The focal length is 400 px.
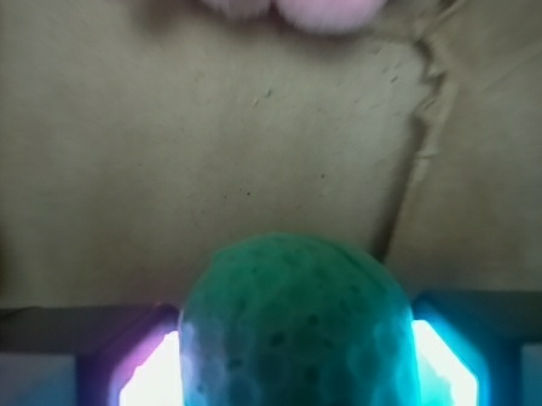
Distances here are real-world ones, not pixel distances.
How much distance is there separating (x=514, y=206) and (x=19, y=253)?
0.128 metres

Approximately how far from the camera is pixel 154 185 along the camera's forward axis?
98mm

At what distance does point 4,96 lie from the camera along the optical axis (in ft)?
0.292

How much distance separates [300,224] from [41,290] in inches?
2.72

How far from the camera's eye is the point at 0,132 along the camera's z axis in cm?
9.1

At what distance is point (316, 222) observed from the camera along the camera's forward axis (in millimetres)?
103

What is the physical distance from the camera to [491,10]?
84mm

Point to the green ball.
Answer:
(298, 359)

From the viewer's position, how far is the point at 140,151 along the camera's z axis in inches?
3.75

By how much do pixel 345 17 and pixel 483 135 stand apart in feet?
0.163

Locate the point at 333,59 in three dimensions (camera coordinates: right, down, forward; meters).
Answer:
(0.015, -0.034, 0.093)

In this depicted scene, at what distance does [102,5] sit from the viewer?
8.6cm

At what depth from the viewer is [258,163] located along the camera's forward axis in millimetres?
98

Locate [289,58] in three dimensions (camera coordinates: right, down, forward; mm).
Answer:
(4, -34, 93)

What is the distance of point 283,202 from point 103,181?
1.73 inches
